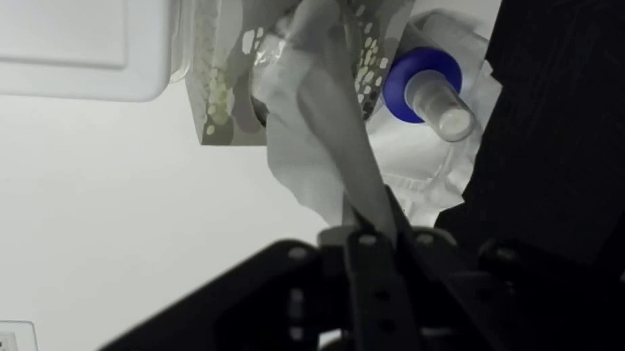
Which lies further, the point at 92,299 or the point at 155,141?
the point at 92,299

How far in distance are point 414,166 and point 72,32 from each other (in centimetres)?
30.9

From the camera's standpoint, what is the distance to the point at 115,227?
503 mm

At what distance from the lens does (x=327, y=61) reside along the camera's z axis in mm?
182

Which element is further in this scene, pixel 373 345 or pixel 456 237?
pixel 456 237

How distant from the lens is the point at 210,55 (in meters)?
0.30

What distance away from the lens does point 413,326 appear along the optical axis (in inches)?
3.58

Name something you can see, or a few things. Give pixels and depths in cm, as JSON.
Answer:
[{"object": "tissue", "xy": [311, 114], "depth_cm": 17.9}]

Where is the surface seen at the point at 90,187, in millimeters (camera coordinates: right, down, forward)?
(-218, 12, 475)

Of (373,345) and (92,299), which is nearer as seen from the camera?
(373,345)

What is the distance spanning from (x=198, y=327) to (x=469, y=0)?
41.3 cm

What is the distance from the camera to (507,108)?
4.613 feet

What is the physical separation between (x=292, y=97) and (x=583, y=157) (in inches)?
61.49

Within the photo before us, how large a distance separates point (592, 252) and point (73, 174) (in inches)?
68.05

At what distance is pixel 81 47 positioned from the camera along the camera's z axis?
28.9 cm

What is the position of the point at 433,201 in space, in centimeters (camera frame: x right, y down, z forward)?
(12.4, 2.7, 52.8)

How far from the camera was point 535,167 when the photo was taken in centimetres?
152.2

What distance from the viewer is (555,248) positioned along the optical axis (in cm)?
170.0
